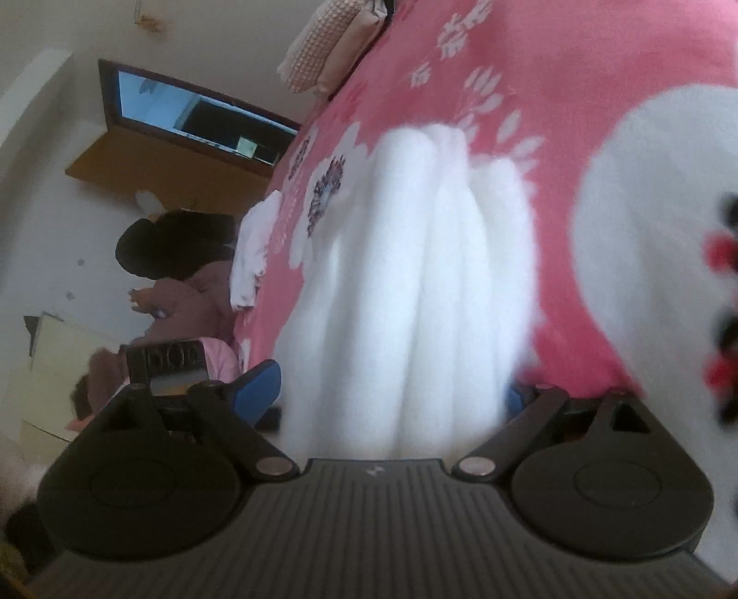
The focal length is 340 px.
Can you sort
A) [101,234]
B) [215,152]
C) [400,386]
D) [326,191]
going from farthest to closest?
[215,152]
[101,234]
[326,191]
[400,386]

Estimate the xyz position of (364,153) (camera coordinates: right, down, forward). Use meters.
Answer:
(-0.011, -0.151, 0.381)

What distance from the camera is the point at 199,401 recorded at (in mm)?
77

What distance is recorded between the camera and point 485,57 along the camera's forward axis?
20.0 cm

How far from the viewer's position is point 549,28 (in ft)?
0.47

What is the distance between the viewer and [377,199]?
117mm

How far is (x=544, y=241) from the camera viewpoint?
127mm

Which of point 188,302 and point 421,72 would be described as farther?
point 188,302

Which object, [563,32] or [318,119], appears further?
[318,119]

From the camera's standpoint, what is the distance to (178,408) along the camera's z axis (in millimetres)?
75

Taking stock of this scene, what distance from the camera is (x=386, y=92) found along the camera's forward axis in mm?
383

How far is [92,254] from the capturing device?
1.92m

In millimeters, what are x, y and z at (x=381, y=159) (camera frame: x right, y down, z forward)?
(3, -46, 124)

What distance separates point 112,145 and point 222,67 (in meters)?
1.19

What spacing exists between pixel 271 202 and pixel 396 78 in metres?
0.52

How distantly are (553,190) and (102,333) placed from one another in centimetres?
264.7

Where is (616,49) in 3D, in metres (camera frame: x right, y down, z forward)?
(0.111, -0.108, 0.100)

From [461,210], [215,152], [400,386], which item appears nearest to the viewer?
[400,386]

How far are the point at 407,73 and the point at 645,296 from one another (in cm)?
35.2

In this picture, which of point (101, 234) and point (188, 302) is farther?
point (101, 234)

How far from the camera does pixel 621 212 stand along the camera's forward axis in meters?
0.10

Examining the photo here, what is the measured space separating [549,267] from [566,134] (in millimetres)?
62

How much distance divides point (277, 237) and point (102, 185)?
225.1cm
